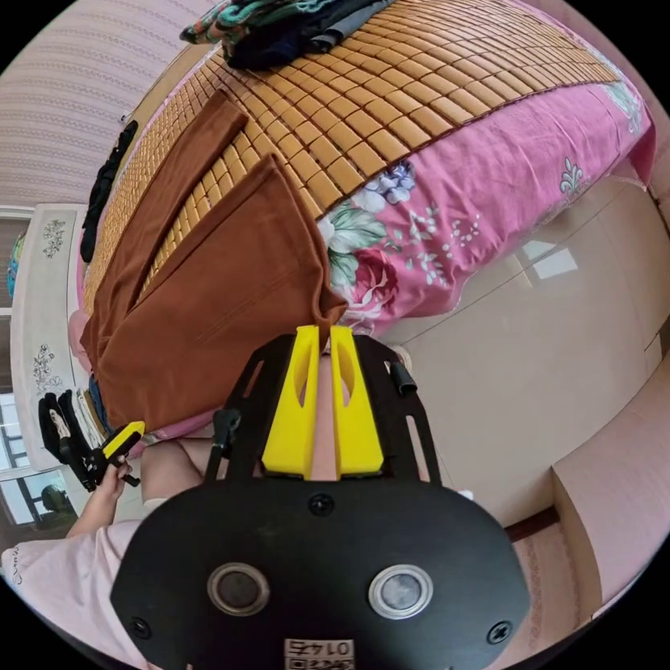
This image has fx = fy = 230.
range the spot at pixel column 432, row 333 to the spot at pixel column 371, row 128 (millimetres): 539
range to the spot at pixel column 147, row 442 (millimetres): 453
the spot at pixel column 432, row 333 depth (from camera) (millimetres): 598
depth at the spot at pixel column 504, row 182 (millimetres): 121
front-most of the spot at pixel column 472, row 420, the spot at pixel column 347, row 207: spot at pixel column 347, row 207
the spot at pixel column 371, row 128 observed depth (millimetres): 146
